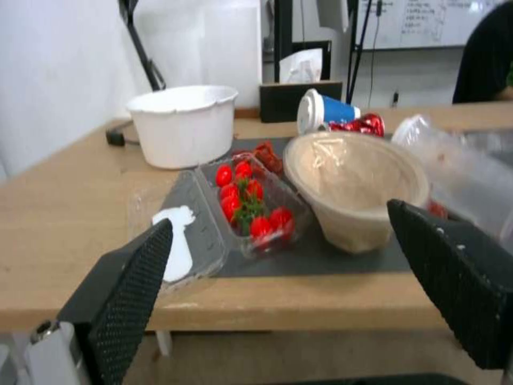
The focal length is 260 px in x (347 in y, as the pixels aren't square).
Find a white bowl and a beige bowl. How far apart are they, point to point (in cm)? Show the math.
White bowl: at (184, 123), depth ≈ 46.4 cm
Beige bowl: at (346, 172), depth ≈ 37.2 cm
Difference across the image ≈ 26.6 cm
Depth difference = 46.4 - 37.2 = 9.2 cm
Distance = sqrt(difference across the image^2 + depth difference^2) = sqrt(26.6^2 + 9.2^2) = 28.1 cm
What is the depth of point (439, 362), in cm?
103.5
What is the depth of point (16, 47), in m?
0.79
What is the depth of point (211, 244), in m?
0.29
